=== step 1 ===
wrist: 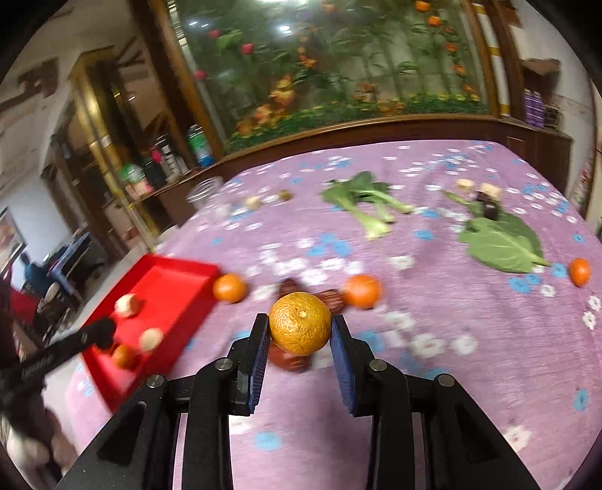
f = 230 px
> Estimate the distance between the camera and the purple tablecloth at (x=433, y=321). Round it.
approximately 17 centimetres
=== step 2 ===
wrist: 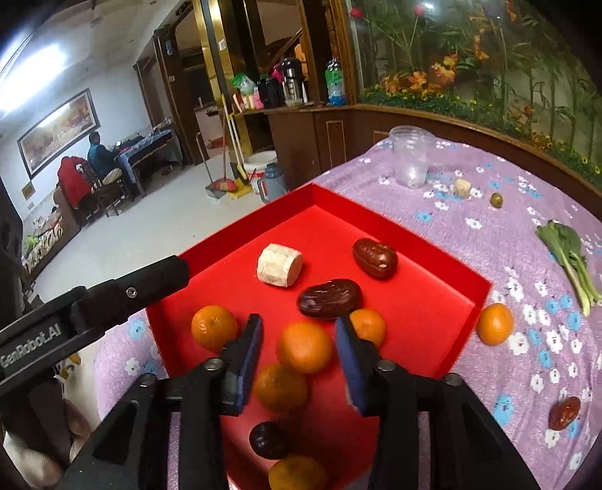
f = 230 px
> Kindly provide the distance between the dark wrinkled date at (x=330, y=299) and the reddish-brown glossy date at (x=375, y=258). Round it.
approximately 6 centimetres
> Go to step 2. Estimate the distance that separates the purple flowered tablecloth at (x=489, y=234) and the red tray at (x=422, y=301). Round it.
approximately 17 centimetres
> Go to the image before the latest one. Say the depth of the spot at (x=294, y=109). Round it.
approximately 115 centimetres
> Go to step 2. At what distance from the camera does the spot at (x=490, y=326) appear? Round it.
approximately 13 centimetres
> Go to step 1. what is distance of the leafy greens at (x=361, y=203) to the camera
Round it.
approximately 35 centimetres
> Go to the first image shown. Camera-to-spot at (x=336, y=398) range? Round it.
approximately 15 centimetres
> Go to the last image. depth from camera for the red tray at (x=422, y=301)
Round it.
approximately 18 centimetres
